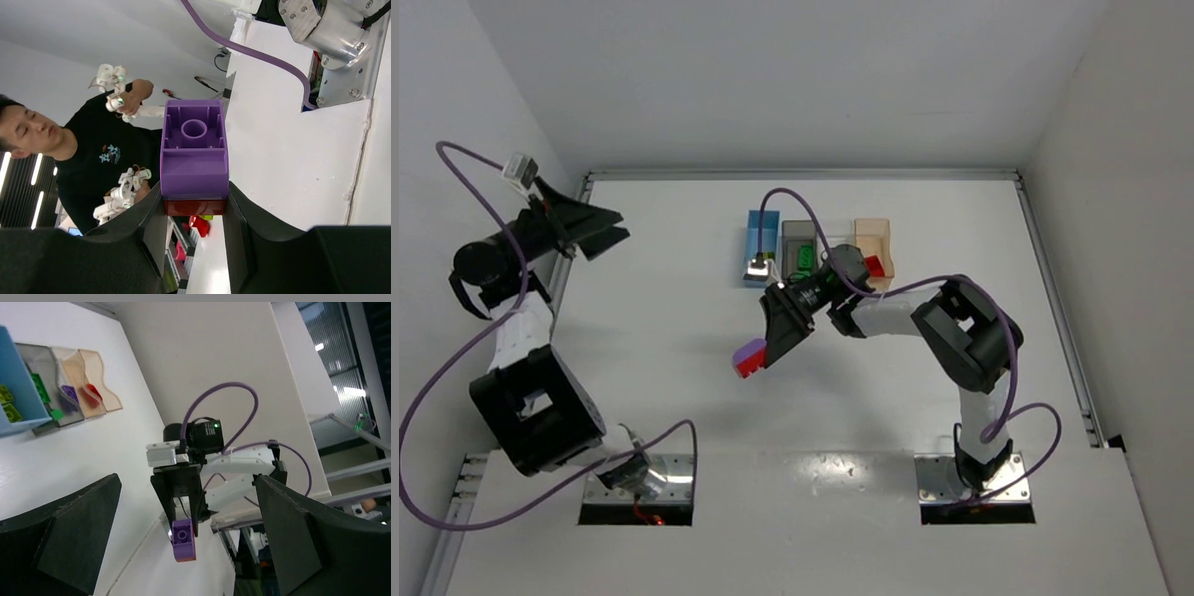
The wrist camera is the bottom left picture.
whats the distance to the blue bin at (21,375) from the gripper fingers
No need to be exact. Say it as you would aloud. Answer: Forty-two centimetres.
